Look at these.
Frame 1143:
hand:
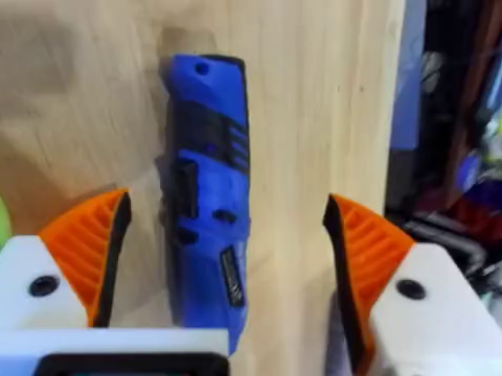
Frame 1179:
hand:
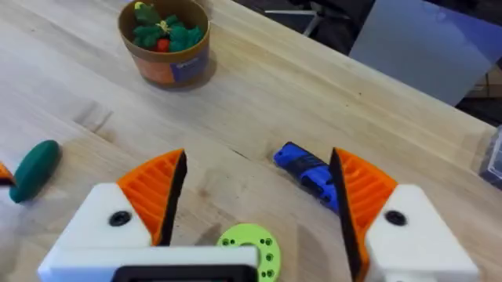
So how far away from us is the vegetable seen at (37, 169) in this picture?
38.5 cm
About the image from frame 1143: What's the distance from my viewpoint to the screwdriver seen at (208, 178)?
20.4 cm
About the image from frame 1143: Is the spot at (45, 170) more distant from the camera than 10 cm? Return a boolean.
true
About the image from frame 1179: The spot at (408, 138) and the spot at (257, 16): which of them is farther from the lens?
the spot at (257, 16)
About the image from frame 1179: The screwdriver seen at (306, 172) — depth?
42.5 cm
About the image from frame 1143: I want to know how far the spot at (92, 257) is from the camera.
16.4 cm
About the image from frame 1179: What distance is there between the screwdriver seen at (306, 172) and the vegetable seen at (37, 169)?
37.3 cm
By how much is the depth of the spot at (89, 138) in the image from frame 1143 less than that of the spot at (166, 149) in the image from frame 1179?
26.8 cm
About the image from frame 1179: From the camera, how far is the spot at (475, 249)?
43.8 cm
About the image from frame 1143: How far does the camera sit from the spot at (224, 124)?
20.0 cm
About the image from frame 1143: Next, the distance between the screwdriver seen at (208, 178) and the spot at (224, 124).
3.0 cm
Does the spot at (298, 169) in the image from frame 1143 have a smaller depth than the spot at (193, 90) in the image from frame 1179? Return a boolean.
true
